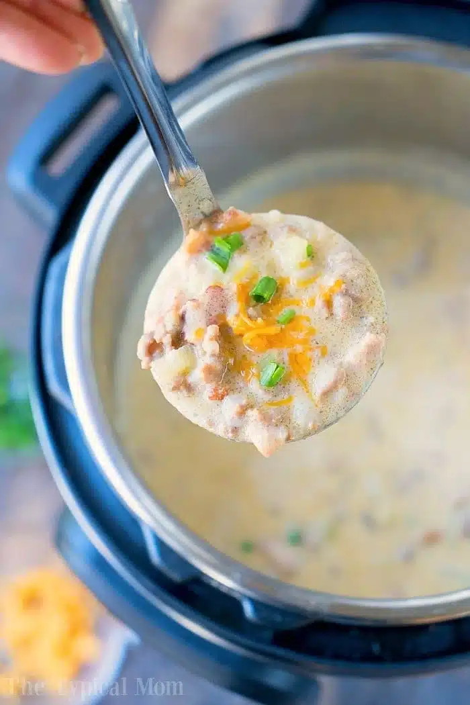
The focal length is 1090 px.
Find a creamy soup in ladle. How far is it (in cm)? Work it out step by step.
Location: (264, 326)
Endpoints: (137, 352), (385, 303)
Span in pixels = sqrt((385 - 137)^2 + (352 - 303)^2) = 253 px
True span ≈ 9.7 cm
Depth = focal length * true span / span in pixels = 1090 * 9.7 / 253 = 41.8 cm
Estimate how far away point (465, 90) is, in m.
0.540
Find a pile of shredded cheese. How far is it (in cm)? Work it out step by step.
Location: (278, 334)
Endpoints: (243, 282), (309, 392)
Span in pixels = sqrt((309 - 243)^2 + (392 - 282)^2) = 128 px
True span ≈ 4.9 cm
Depth = focal length * true span / span in pixels = 1090 * 4.9 / 128 = 41.7 cm
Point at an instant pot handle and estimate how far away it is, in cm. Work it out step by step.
Location: (68, 142)
Endpoints: (26, 208), (113, 70)
Span in pixels = sqrt((113 - 26)^2 + (208 - 70)^2) = 163 px
True span ≈ 7.7 cm
Depth = focal length * true span / span in pixels = 1090 * 7.7 / 163 = 51.5 cm
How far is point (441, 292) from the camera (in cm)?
58.6
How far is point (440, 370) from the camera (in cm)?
57.0
